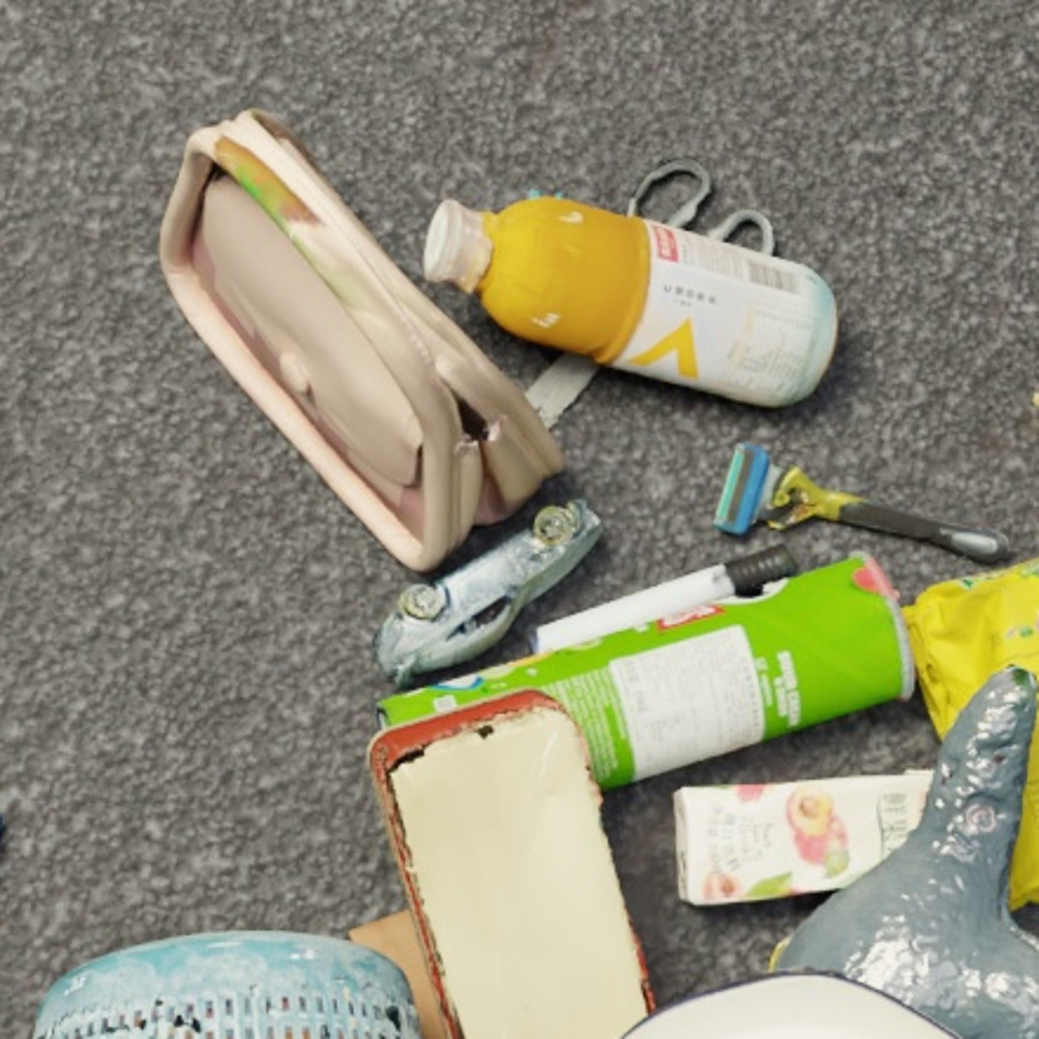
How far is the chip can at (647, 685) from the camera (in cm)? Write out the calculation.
Opposite edges: (385, 726), (886, 573)
True span across the line of sight ≈ 23.4 cm
Apparent span = √((886 − 385)² + (726 − 573)²) = 524 px
Focal length ≈ 2160 px
Distance = focal length × true span / apparent span = 2160 × 23.4 / 524 = 96.5 cm
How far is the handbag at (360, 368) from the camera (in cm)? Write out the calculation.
Opposite edges: (186, 142), (520, 508)
True span across the line of sight ≈ 20.5 cm
Apparent span = √((520 − 186)² + (508 − 142)²) = 495 px
Distance = focal length × true span / apparent span = 2160 × 20.5 / 495 = 89.5 cm
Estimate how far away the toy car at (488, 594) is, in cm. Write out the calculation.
Opposite edges: (375, 661), (603, 528)
True span across the line of sight ≈ 11.9 cm
Apparent span = √((603 − 375)² + (661 − 528)²) = 264 px
Distance = focal length × true span / apparent span = 2160 × 11.9 / 264 = 97.4 cm
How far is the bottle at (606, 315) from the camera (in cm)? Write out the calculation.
Opposite edges: (426, 234), (833, 352)
True span across the line of sight ≈ 19.2 cm
Apparent span = √((833 − 426)² + (352 − 234)²) = 424 px
Distance = focal length × true span / apparent span = 2160 × 19.2 / 424 = 97.8 cm
